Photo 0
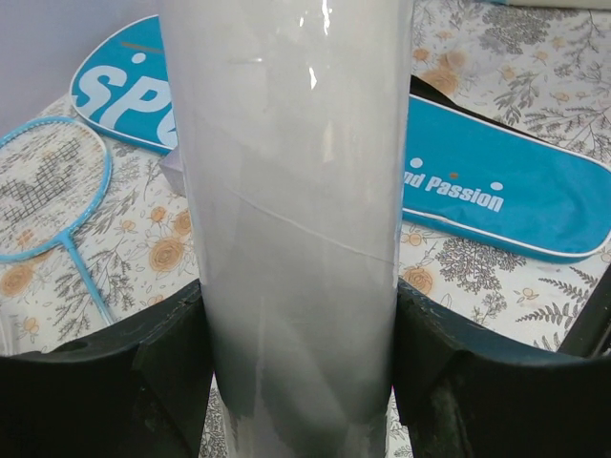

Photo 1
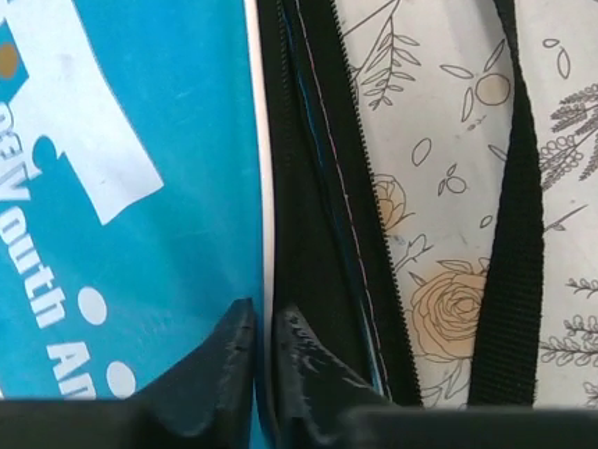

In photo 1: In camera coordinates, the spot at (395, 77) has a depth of 16 cm.
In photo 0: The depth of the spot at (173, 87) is 8 cm.
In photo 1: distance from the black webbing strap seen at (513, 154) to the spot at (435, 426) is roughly 13 cm
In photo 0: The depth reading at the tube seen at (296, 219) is 8 cm.
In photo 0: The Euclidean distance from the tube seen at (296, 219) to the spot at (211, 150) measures 2 cm.
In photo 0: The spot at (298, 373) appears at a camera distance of 9 cm.
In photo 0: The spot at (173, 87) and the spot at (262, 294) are 5 cm apart.
